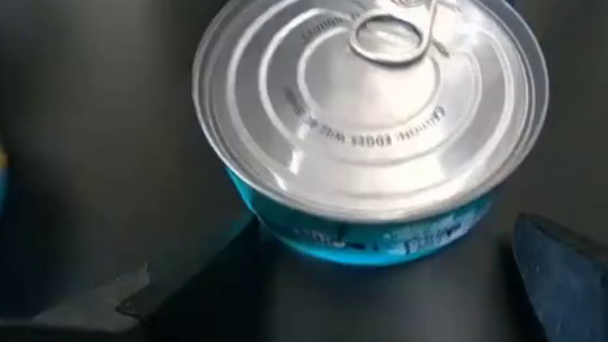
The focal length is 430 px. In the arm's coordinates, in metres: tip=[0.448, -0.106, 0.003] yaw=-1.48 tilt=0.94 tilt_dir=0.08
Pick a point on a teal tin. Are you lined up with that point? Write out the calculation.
Teal tin: pixel (372, 113)
Where the gripper would land if it went straight down: (389, 230)
Error right in the image ≈ -0.006 m
Error up in the image ≈ 0.012 m
Image right, in the arm's axes = (cos(yaw), sin(yaw)) = (cos(-1.48), sin(-1.48)) = (0.091, -0.996)
Image up, in the arm's axes = (-sin(yaw), cos(yaw)) = (0.996, 0.091)
Move = error right × image right + error up × image up = -0.006 × (0.091, -0.996) + 0.012 × (0.996, 0.091) = (0.011, 0.007) m
New position = tip + move = (0.448, -0.106) + (0.011, 0.007) = (0.459, -0.099) m
Distance to move = √(0.011² + 0.007²) = 0.013 m
Lined up (within 0.02 m)? 0.013 < 0.02, so yes
